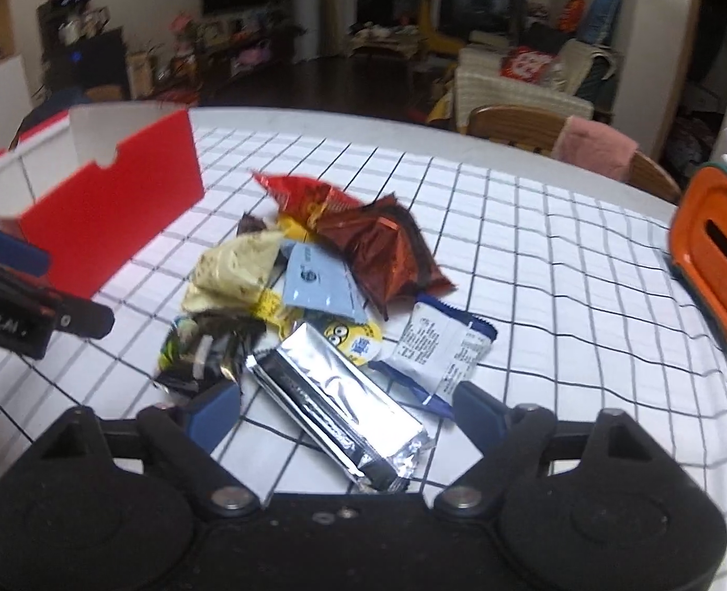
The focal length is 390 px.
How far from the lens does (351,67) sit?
11.826ft

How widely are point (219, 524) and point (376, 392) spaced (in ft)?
0.545

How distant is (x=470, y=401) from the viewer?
0.115 m

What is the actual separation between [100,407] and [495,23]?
5098 mm

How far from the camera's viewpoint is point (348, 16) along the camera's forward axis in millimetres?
3986

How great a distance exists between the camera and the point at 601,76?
1.458 m

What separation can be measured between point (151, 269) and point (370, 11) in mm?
5053

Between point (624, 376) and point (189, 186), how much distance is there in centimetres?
44.9

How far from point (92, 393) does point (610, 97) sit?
7.324ft

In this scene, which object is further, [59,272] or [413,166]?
[413,166]

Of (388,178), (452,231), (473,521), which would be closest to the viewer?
(473,521)

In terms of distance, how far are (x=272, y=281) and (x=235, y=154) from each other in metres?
0.270

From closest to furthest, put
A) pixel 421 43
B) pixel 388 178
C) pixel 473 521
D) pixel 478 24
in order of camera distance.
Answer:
pixel 473 521 < pixel 388 178 < pixel 421 43 < pixel 478 24

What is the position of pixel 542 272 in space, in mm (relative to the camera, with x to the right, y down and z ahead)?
(167, -21, 337)

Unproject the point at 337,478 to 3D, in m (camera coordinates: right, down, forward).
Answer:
(-0.014, 0.103, 0.203)

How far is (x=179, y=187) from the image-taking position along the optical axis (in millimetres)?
360

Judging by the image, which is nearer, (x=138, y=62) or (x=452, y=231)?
(x=452, y=231)

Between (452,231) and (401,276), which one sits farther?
(452,231)

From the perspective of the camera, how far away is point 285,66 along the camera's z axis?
3811mm

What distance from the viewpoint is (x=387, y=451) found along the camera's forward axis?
0.632 ft

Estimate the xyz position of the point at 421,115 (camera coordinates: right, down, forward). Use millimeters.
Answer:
(400, -1220, 2431)

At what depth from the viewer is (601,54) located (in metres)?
1.387

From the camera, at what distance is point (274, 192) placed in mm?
315
